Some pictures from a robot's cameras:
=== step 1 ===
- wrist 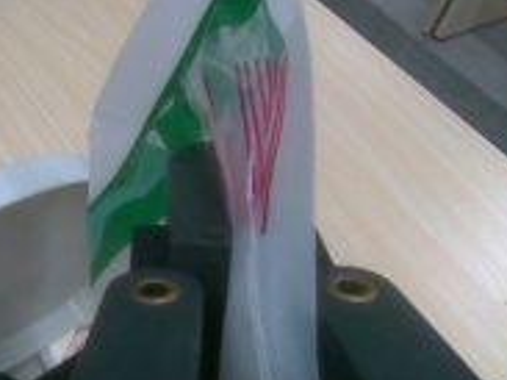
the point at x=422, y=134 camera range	48 centimeters
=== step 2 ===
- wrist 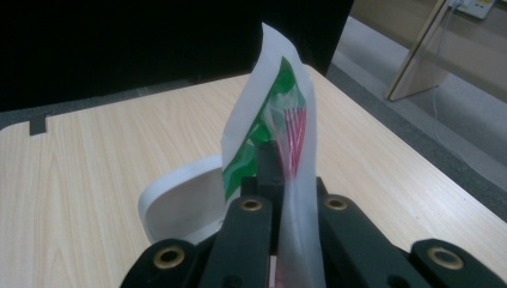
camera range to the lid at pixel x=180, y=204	17 centimeters
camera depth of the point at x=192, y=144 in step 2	41 centimeters
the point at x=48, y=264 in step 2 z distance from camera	27 centimeters
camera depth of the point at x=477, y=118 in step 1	160 centimeters
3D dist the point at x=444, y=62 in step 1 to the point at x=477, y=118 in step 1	21 centimeters
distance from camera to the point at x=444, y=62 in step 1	172 centimeters
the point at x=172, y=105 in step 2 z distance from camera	46 centimeters
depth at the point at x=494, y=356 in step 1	37 centimeters
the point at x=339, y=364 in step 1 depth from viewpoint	7 centimeters
